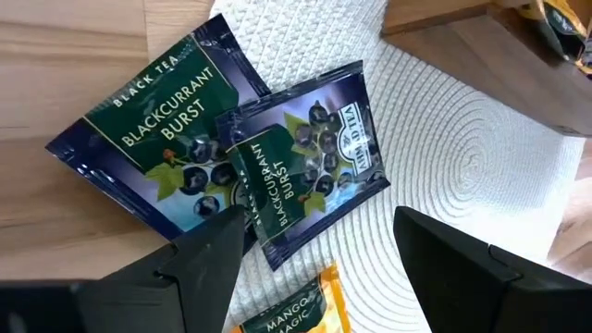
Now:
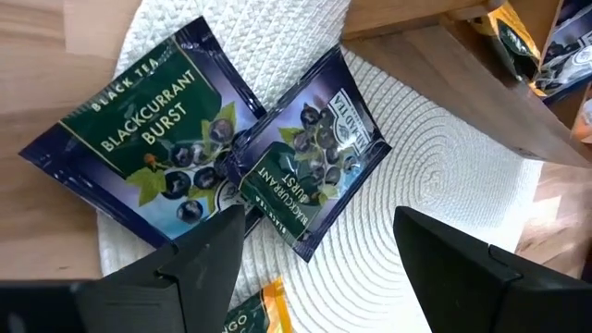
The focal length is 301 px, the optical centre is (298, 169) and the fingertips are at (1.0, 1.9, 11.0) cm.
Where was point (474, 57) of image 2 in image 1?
[519, 42]
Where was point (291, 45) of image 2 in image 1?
[337, 44]
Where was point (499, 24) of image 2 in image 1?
[546, 7]
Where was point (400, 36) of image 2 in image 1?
[445, 27]
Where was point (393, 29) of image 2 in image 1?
[437, 20]
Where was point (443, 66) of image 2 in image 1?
[484, 51]
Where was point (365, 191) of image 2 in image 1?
[407, 179]
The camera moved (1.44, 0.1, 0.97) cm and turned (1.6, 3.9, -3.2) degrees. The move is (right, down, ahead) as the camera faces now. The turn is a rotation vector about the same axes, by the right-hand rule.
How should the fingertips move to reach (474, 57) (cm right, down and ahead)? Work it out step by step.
In image 1: (519, 42)
Lens distortion: small, but the parallax is too slight for a reliable depth
Depth by eye ≈ 11.7 cm
Right of the camera = (x - centre x) × depth / focal length = (474 - 298) × 11.7 / 301 = 6.8 cm
Down from the camera = (y - centre y) × depth / focal length = (57 - 169) × 11.7 / 301 = -4.4 cm
Offset = (right, down, depth) - fingertips = (6.8, -4.4, 11.7) - (1.0, 1.9, 11.0) = (5.8, -6.3, 0.7) cm
Between the fingers? no
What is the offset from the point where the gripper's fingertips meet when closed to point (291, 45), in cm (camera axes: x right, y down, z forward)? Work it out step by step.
In image 1: (337, 44)
Lens distortion: small
With the camera's turn undone = (337, 44) rotated by (-1.6, -3.9, 3.2) degrees = (323, 56)
Shift in x = 323 - 291 = 32 px
Pixels from centre = 323 - 298 = 25 px
Depth = (focal length × move right - pixels from centre × move ahead) / shift = (301 × 1.44 - 25 × 0.97) / 32 = (433.44 - 24.25) / 32 = 409.19 / 32 = 12.8 cm
Right of the camera = (x - centre x) × depth / focal length = (291 - 298) × 12.8 / 301 = -0.3 cm
Down from the camera = (y - centre y) × depth / focal length = (45 - 169) × 12.8 / 301 = -5.3 cm
Offset = (right, down, depth) - fingertips = (-0.3, -5.3, 12.8) - (1.0, 1.9, 11.0) = (-1.3, -7.2, 1.8) cm
Between the fingers? no
